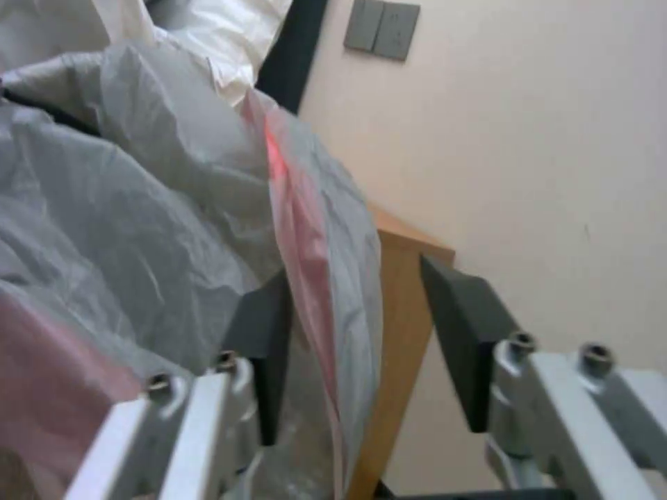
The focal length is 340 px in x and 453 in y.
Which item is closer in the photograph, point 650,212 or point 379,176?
point 650,212

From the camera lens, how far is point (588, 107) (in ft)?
1.730

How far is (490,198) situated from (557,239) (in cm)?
11.8

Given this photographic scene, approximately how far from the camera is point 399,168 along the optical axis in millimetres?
719

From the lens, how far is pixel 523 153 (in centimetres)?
58.0

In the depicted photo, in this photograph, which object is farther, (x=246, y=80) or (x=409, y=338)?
(x=246, y=80)

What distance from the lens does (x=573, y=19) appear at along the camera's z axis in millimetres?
544

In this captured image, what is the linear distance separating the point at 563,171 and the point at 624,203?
0.088 meters

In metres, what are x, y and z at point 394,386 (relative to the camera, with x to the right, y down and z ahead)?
(0.108, 0.179, 0.603)

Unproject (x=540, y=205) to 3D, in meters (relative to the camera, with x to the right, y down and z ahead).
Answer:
(0.345, -0.059, 0.560)

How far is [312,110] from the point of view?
867 millimetres

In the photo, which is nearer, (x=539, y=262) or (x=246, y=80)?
(x=539, y=262)

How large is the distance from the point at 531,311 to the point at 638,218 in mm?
176

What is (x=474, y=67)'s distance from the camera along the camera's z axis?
0.636m

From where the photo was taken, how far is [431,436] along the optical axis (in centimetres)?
65.4

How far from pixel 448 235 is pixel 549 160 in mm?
190

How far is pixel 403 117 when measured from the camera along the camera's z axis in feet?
2.354

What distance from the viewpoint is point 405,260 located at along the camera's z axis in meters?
0.468

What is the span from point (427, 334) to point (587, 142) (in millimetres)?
352

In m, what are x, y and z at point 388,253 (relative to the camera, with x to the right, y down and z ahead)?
(0.067, 0.000, 0.423)

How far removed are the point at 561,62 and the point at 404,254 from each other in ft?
1.238
